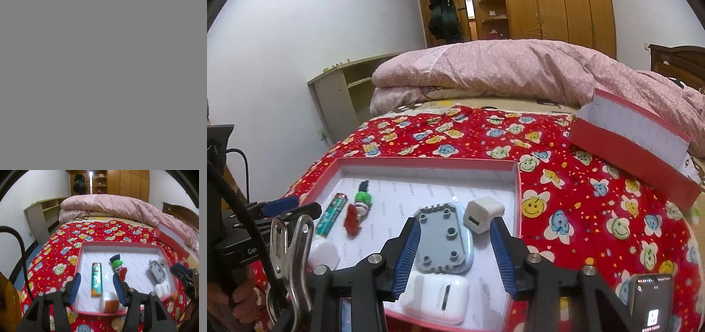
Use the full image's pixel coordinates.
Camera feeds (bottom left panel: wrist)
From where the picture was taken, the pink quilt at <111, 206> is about 533 mm away.
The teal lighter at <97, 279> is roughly 23 mm across.
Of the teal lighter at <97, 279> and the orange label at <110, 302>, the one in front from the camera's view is the orange label.
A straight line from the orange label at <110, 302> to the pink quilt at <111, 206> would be 656 mm long.
